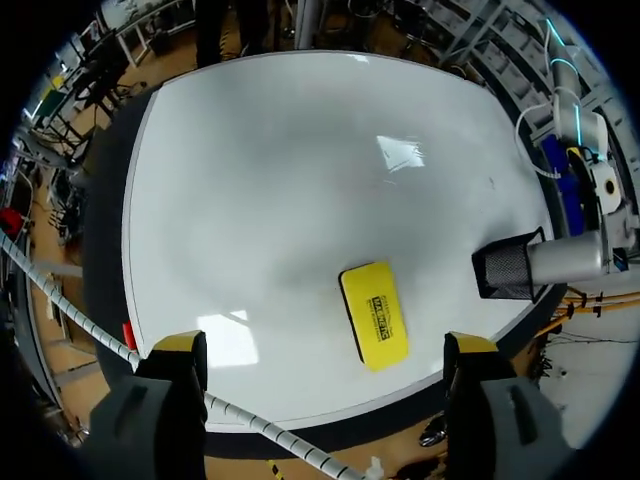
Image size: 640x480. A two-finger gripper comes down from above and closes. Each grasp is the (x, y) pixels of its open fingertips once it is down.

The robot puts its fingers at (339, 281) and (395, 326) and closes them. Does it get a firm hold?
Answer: No

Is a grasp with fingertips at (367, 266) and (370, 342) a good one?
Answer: No

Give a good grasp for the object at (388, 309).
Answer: [[339, 327], [401, 304]]

